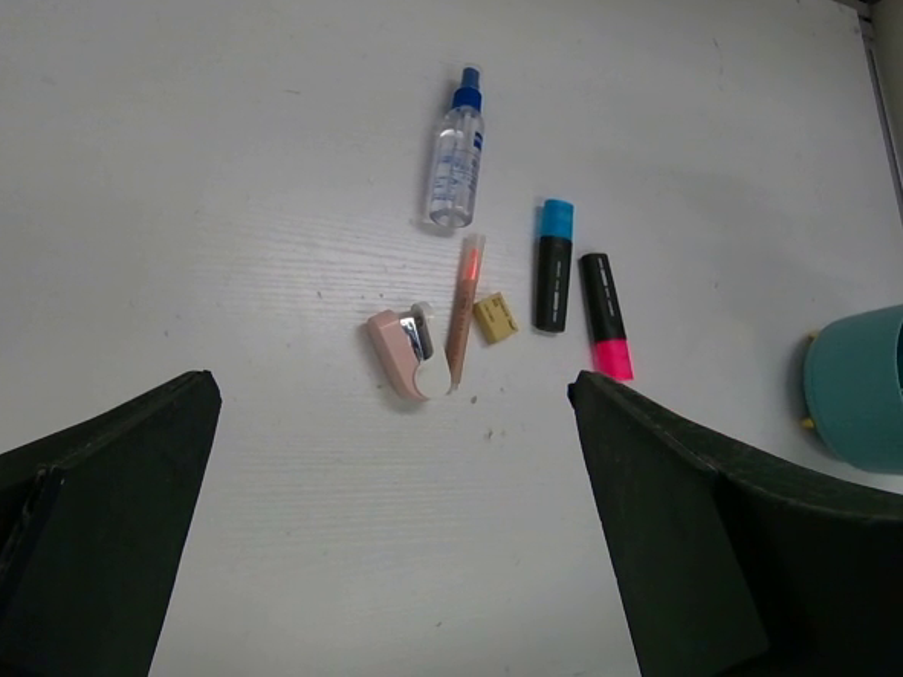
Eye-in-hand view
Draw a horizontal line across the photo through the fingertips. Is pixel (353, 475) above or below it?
below
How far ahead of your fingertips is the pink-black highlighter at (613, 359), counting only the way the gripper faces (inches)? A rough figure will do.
7 in
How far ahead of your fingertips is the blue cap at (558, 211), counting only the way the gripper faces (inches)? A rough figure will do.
11 in
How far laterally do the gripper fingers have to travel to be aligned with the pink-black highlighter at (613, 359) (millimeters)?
158 mm right
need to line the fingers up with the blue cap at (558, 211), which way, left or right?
right
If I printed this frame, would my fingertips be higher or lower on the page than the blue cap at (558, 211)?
lower
